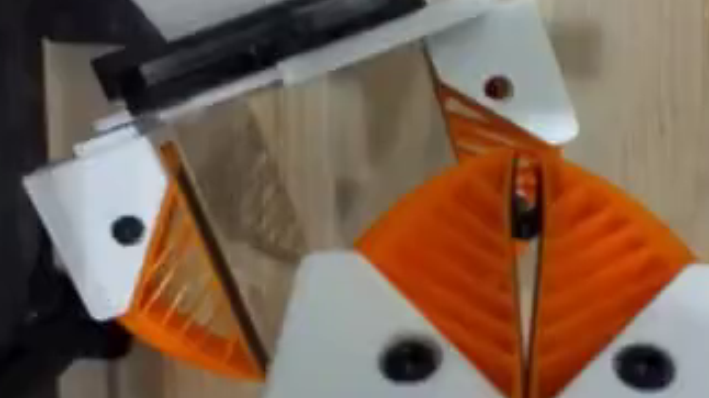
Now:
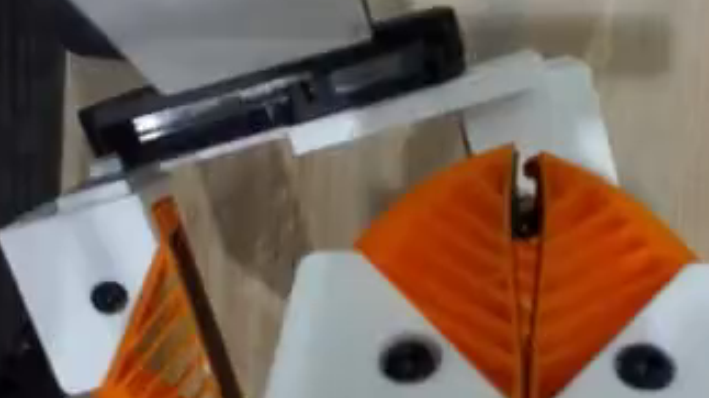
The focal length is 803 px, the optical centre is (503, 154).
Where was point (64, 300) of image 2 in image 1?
[88, 234]
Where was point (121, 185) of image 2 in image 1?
[130, 130]
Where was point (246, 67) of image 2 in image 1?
[236, 9]
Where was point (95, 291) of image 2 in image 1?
[115, 225]
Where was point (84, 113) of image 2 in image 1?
[97, 62]
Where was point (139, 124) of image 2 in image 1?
[145, 70]
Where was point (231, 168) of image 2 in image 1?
[210, 138]
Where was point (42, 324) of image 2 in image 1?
[70, 257]
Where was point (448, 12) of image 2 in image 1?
out of view
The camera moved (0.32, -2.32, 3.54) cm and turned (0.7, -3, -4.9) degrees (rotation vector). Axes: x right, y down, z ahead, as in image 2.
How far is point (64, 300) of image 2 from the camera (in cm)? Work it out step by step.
In image 1: (88, 234)
Lens distortion: small
Without the rotation = (88, 234) rotated by (-0.7, 3, 4.9) degrees = (134, 209)
Shift in y = 209 − 300 = -91 px
Pixels from centre = 209 − 154 = 55 px
Depth = (focal length × move down − pixels from centre × move ahead) / shift = (803 × (-2.32) − 55 × 3.54) / (-91) = (-1862.96 − 194.7) / (-91) = -2057.66 / (-91) = 22.6 cm
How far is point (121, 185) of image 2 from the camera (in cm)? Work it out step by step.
In image 1: (130, 130)
Lens distortion: small
Without the rotation = (130, 130) rotated by (-0.7, 3, 4.9) degrees = (183, 111)
Shift in y = 111 − 185 = -74 px
Pixels from centre = 111 − 154 = -43 px
Depth = (focal length × move down − pixels from centre × move ahead) / shift = (803 × (-2.32) − (-43) × 3.54) / (-74) = (-1862.96 − (-152.22)) / (-74) = -1710.74 / (-74) = 23.1 cm
